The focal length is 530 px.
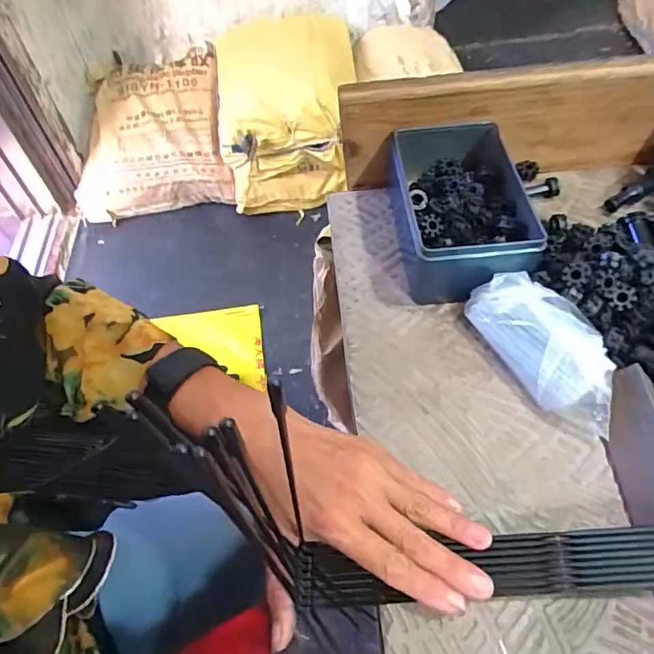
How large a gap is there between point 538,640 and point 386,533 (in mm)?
100

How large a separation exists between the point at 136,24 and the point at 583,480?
179.6cm

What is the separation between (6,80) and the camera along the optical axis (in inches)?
52.29

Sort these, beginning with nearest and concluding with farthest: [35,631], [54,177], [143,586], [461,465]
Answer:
1. [35,631]
2. [461,465]
3. [143,586]
4. [54,177]

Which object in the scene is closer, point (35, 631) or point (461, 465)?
point (35, 631)

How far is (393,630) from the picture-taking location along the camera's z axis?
30.0cm

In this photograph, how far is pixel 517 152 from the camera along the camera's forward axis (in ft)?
1.657

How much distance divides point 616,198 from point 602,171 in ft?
0.159

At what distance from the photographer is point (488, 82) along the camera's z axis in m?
0.440

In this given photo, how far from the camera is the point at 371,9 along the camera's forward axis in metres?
1.660

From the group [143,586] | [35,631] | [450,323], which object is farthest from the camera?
[143,586]

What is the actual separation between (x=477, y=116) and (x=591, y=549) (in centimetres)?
34.8

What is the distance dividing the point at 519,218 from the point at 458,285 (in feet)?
0.245

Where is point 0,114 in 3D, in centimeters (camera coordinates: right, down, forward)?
(-86.0, -56.0, 139.9)

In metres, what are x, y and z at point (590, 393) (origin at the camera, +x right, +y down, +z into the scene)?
(0.173, 0.044, 0.349)

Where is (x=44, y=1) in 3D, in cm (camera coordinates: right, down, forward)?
(-80.3, -92.5, 150.9)

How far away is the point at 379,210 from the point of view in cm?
49.5

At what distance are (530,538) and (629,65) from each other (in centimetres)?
39.1

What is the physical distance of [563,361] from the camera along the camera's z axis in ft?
1.189

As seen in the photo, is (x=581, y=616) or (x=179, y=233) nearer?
(x=581, y=616)

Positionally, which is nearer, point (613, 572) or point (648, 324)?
point (613, 572)

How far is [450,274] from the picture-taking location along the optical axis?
0.430 m

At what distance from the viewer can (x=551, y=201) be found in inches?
19.40
